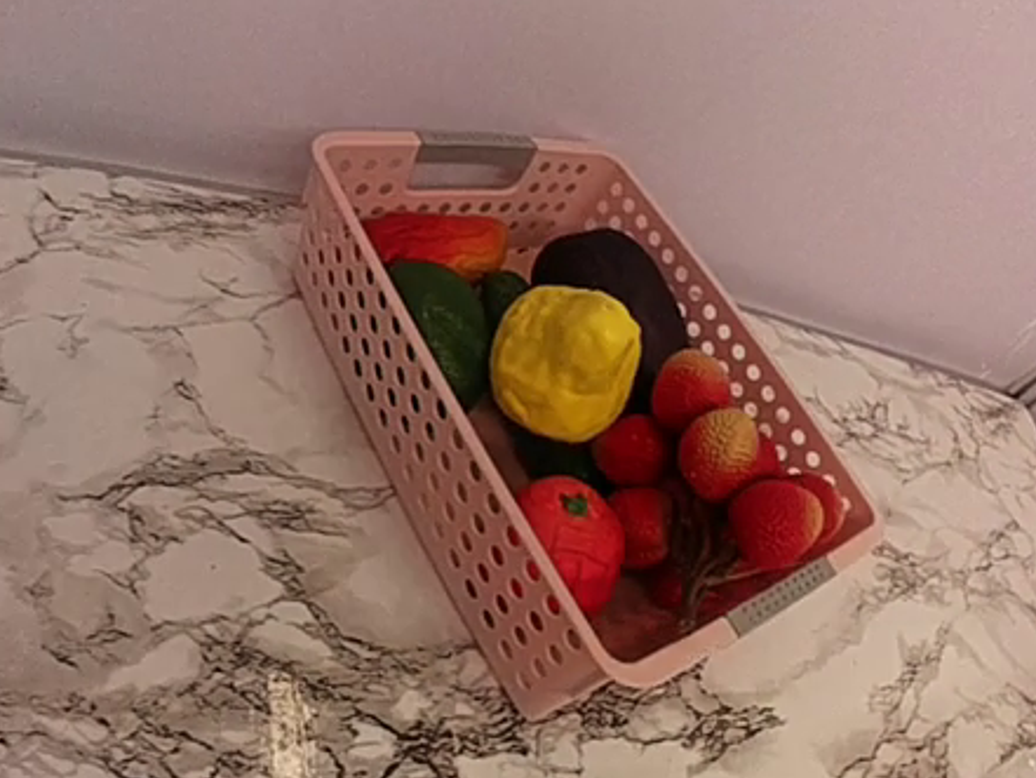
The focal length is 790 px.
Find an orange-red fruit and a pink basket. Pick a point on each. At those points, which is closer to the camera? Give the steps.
Orange-red fruit: pixel (691, 386), depth ≈ 35.1 cm
Pink basket: pixel (550, 656), depth ≈ 29.4 cm
Depths: 29.4 < 35.1
Closer to the camera: pink basket
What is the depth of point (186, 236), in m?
0.373
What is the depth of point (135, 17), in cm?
31.8
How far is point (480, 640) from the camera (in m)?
0.331
